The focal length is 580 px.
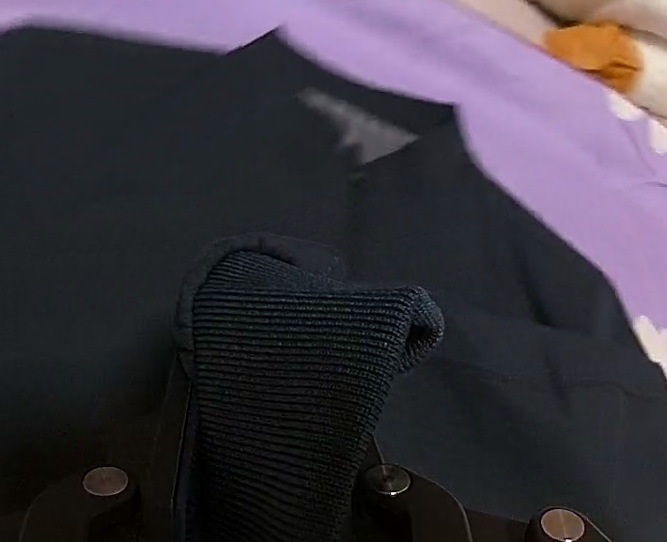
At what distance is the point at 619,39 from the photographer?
549mm

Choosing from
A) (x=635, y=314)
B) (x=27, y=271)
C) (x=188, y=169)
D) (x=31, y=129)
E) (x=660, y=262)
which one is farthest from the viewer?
(x=660, y=262)

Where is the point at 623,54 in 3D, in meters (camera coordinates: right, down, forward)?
(0.328, -0.225, 0.552)

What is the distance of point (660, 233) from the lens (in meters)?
0.54

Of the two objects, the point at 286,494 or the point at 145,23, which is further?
the point at 145,23

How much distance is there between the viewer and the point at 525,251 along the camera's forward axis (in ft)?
1.26

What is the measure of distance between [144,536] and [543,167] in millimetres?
486

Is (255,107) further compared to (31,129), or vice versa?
(255,107)

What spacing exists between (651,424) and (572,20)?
1.539 feet

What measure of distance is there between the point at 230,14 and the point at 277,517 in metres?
0.39

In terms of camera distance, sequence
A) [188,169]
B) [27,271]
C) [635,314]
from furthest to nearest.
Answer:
[635,314], [188,169], [27,271]

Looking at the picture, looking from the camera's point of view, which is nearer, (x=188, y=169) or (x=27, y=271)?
(x=27, y=271)

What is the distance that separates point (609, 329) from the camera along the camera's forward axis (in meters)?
0.37

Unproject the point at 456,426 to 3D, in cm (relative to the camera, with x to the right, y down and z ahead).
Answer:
(5.9, 7.3, 26.2)

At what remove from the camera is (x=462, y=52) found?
48.1cm

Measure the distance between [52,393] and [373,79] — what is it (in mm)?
341

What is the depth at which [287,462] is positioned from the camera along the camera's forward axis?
3.51 inches

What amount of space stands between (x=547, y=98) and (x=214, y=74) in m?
0.34

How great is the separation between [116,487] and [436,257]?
284mm

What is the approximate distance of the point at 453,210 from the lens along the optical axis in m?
0.37

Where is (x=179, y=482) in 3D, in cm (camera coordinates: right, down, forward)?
(-2.2, 3.2, 8.2)

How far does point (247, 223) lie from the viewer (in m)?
0.29

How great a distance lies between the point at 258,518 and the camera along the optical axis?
8.9 cm
